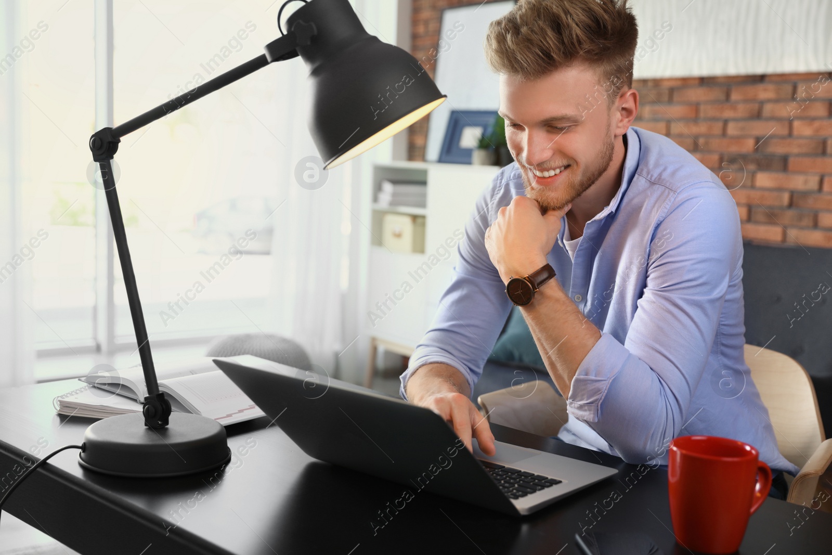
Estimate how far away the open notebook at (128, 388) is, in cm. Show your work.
Edge pixels: (55, 400), (263, 413)
Real size ≈ 35.4 cm
Size in the image = √((263 − 55)² + (413 − 400)²) = 208 px
Focal length ≈ 750 px
Distance from the camera = focal length × real size / size in the image = 750 × 35.4 / 208 = 127.6 cm
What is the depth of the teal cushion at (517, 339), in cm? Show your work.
Edge pixels: (517, 307), (517, 366)
Real size ≈ 23.6 cm
Size in the image = 366 − 307 = 59 px
Distance from the camera = focal length × real size / size in the image = 750 × 23.6 / 59 = 300.0 cm
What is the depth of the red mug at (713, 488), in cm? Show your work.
Edge pixels: (719, 437), (719, 554)
Real size ≈ 11.6 cm
Size in the image = 554 − 437 = 117 px
Distance from the camera = focal length × real size / size in the image = 750 × 11.6 / 117 = 74.4 cm
